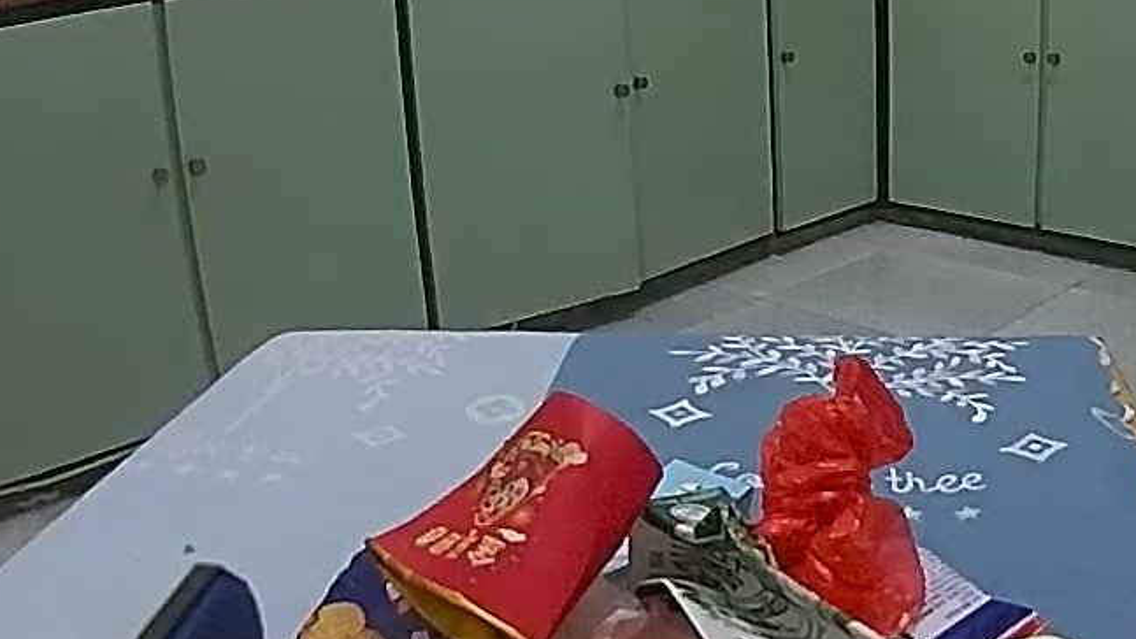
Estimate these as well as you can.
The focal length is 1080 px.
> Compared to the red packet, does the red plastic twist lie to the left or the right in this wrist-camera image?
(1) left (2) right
2
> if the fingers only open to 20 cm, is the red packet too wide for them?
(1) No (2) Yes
1
